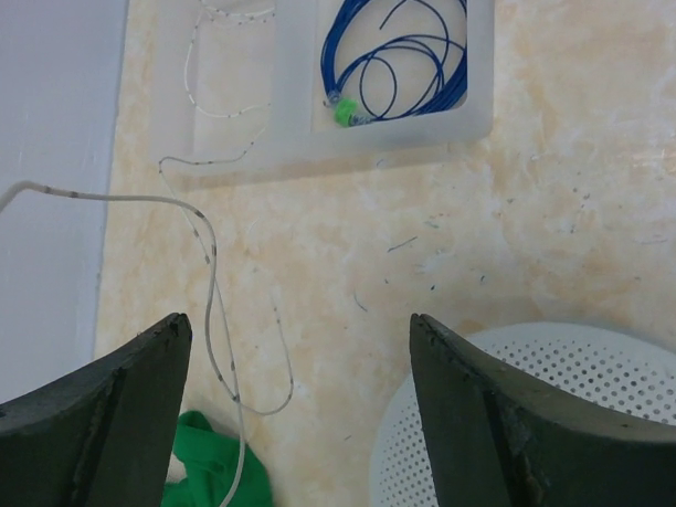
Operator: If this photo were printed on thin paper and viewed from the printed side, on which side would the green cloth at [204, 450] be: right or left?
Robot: Left
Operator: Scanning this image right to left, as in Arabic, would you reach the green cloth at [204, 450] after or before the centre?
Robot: After
